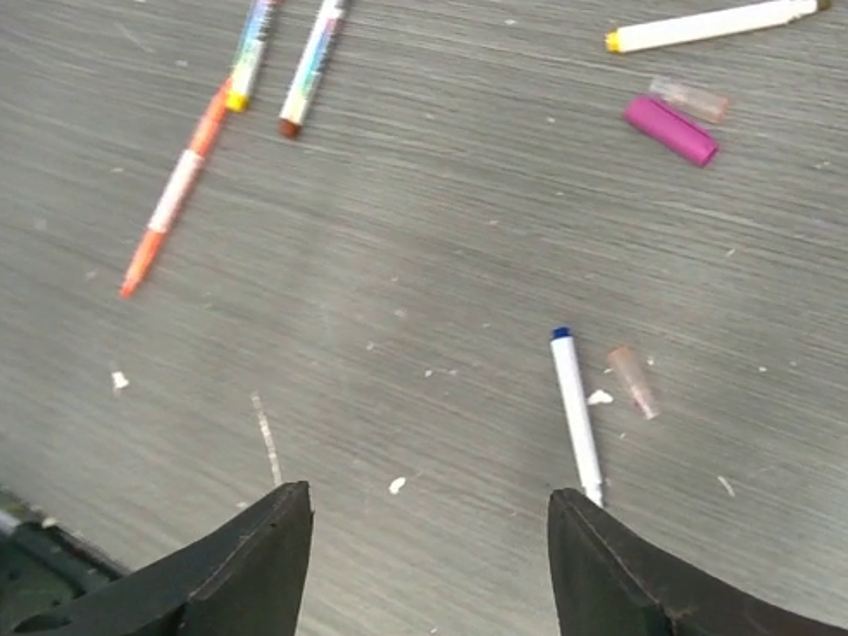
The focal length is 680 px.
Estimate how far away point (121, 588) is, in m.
0.09
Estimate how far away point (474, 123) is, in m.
0.33
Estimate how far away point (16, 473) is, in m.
0.43
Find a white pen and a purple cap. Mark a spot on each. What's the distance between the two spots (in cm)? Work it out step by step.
White pen: at (562, 347), depth ≈ 30.1 cm
Purple cap: at (647, 111), depth ≈ 29.0 cm
Offset across the image ≈ 10.7 cm
Depth offset = 30.1 - 29.0 = 1.1 cm
Straight-line distance = sqrt(offset across the image^2 + depth offset^2) = sqrt(10.7^2 + 1.1^2) = 10.8 cm
